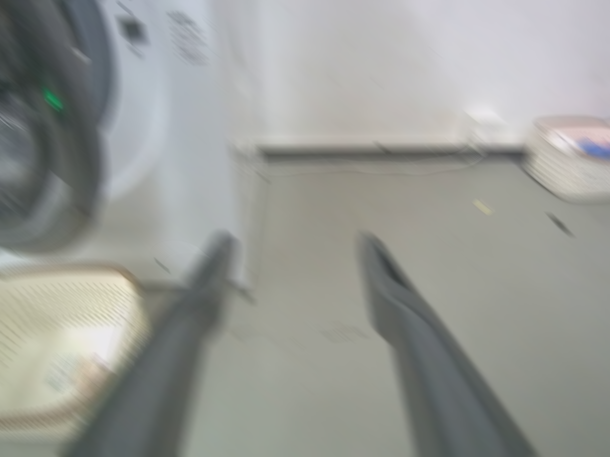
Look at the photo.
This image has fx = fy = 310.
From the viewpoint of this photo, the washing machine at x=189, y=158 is 17.0 inches away.
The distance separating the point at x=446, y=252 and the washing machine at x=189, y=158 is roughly 24.6 inches.
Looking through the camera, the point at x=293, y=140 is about 39.4 inches away.
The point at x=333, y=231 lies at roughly 31.9 inches from the camera.
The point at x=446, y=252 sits 30.1 inches from the camera.
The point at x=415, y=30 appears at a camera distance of 32.1 inches.
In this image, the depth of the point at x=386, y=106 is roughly 36.9 inches.
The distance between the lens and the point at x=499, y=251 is 30.3 inches.
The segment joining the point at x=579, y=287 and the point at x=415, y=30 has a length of 28.9 inches.
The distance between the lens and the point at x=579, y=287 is 27.1 inches.
